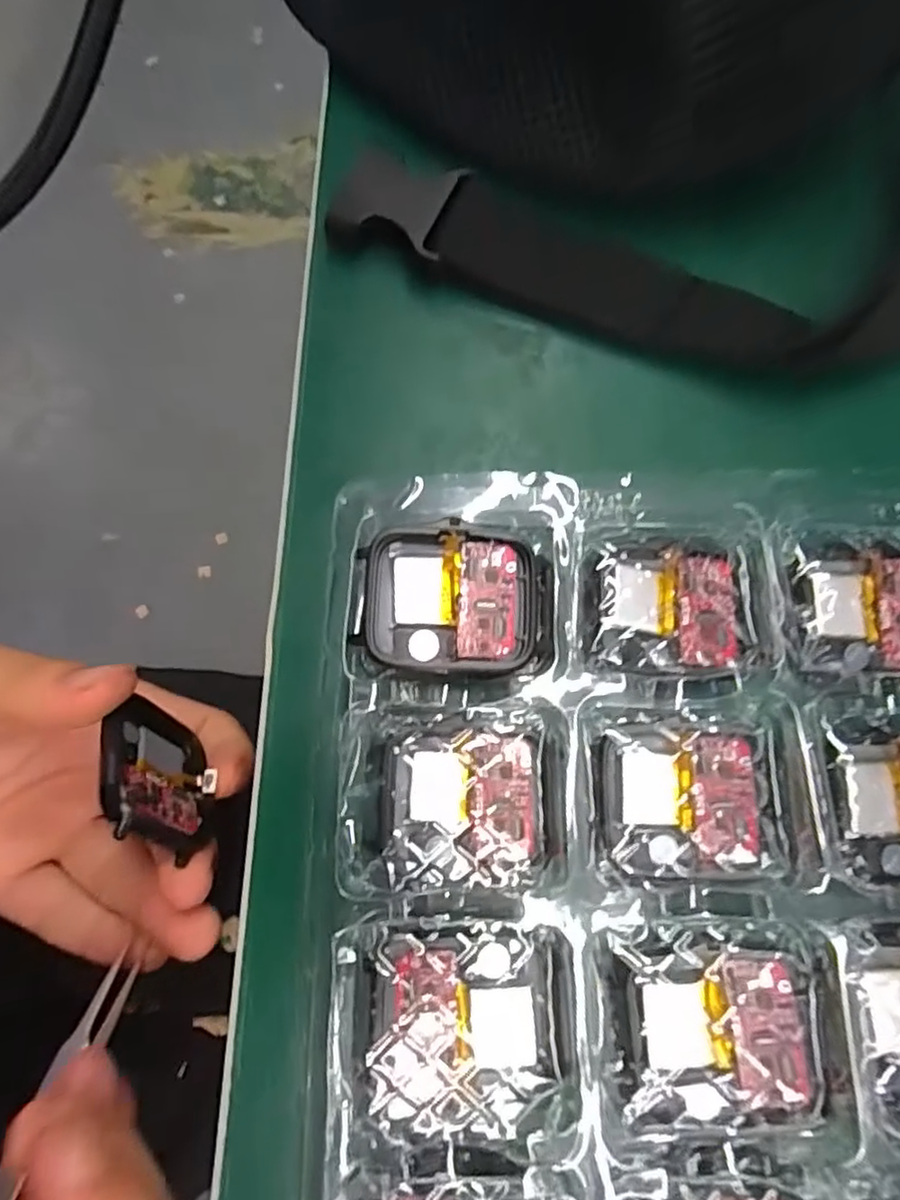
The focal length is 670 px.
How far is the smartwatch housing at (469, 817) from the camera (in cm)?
16.7
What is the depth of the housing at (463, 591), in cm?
17.5
